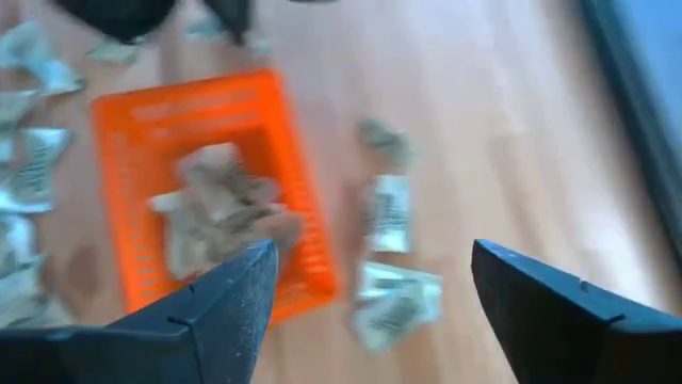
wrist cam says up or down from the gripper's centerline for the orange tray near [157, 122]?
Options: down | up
up

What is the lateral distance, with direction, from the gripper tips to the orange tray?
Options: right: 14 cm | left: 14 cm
left: 14 cm

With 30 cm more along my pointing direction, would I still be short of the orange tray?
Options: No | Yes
No

